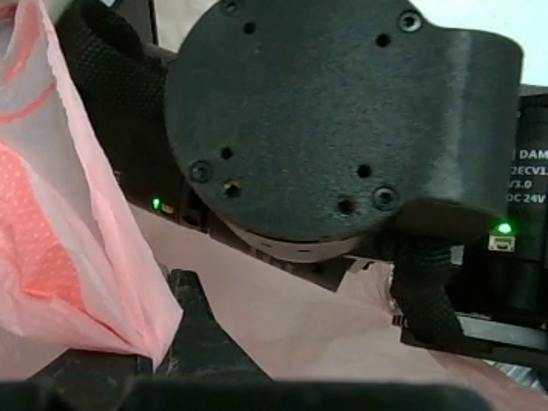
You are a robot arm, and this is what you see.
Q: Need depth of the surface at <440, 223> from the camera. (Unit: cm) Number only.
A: 13.2
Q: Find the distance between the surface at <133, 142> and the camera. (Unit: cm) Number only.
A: 18.7
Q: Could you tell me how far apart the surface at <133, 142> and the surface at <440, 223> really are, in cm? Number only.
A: 9.9
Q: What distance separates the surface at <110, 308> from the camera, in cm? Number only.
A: 10.9
